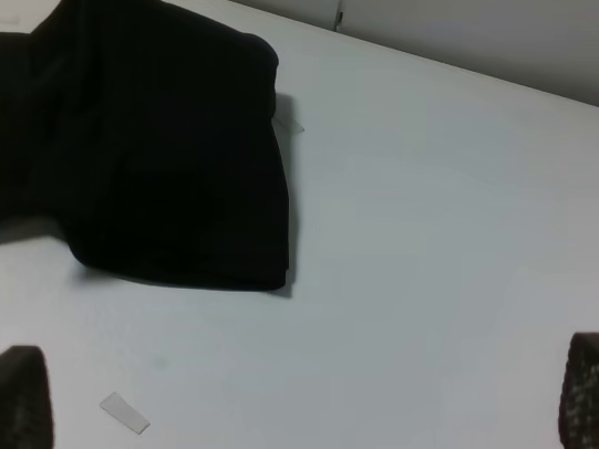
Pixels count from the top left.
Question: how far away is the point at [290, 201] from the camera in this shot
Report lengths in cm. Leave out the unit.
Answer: 52.3

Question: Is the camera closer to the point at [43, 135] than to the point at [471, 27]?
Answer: Yes

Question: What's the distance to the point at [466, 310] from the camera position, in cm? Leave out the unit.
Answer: 47.9

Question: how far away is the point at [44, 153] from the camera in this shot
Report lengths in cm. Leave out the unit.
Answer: 46.4

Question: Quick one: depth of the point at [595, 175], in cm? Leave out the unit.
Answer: 61.1

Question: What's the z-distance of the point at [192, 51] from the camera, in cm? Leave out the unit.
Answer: 50.8

